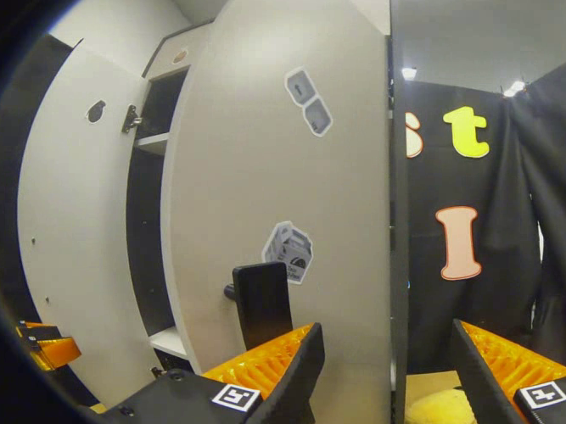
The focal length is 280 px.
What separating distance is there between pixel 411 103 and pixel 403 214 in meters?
0.943

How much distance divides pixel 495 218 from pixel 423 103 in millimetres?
640

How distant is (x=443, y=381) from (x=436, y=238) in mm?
598

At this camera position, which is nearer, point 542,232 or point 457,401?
point 457,401

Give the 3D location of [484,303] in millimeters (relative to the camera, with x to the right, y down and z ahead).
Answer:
(724, 409, 752)

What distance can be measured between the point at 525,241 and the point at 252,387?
3.596ft

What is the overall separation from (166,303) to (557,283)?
3.942 ft

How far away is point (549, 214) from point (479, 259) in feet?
1.121

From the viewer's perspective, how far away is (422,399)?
1.484 ft

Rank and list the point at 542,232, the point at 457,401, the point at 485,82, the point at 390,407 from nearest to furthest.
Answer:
the point at 390,407, the point at 457,401, the point at 542,232, the point at 485,82

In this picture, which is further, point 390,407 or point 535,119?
point 535,119

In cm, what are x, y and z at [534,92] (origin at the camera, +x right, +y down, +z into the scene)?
(93.3, -58.0, 62.4)

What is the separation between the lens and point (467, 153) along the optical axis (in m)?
0.872

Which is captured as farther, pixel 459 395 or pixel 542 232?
pixel 542 232

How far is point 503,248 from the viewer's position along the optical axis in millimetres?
752

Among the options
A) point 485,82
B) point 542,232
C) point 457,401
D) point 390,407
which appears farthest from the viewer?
point 485,82

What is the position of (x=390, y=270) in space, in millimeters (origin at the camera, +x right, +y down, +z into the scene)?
(123, 80, 293)

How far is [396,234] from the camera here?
0.947ft

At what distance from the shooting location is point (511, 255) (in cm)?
72.8

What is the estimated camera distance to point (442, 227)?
2.791ft

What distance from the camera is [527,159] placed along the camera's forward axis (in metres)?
0.727

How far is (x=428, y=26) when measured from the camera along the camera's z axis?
3.490ft

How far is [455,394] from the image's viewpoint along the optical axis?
1.388ft
